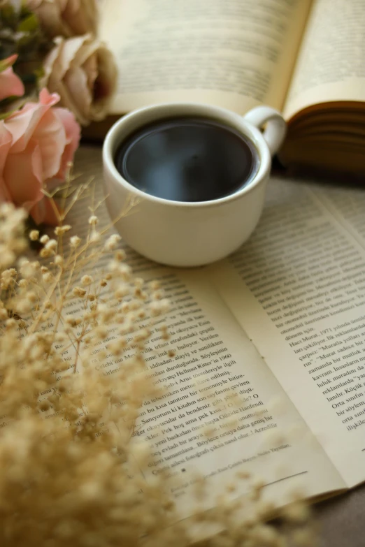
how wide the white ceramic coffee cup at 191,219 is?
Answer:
approx. 9.3 cm
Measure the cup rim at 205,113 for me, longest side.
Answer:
approx. 9.4 cm
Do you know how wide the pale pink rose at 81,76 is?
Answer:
approx. 5.2 cm
